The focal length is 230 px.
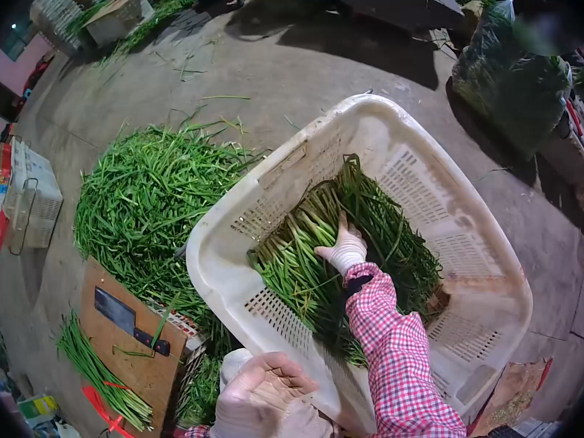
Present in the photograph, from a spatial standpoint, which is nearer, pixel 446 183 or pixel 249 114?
pixel 446 183

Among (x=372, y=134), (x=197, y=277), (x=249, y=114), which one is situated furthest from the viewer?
(x=249, y=114)

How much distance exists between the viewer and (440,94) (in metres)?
0.755

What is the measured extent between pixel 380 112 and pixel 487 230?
1.035 feet

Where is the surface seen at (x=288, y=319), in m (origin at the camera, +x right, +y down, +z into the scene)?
(-0.008, 0.247, 0.512)

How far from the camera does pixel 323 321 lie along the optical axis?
1.918 ft

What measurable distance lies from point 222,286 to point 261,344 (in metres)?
0.113

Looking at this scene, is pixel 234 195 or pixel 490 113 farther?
pixel 490 113

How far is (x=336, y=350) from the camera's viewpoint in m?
0.564

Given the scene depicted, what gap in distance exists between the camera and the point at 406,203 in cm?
54.4

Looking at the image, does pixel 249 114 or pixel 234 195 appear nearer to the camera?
pixel 234 195

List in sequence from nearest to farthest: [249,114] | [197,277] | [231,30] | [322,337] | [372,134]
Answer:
[197,277] < [372,134] < [322,337] < [249,114] < [231,30]

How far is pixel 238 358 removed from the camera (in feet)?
0.917

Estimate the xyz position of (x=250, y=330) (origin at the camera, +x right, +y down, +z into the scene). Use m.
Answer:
(-0.063, 0.170, 0.309)

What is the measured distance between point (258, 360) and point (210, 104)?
2.974 feet

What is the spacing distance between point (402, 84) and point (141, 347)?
129.0 centimetres

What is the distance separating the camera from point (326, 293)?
1.884 feet

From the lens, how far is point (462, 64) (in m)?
0.631

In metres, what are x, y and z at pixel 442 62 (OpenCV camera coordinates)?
(0.825, -0.845, 0.787)

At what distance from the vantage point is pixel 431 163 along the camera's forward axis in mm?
359

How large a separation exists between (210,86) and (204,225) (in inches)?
31.37

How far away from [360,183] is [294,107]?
39.8 cm

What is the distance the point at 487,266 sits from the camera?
0.373 meters
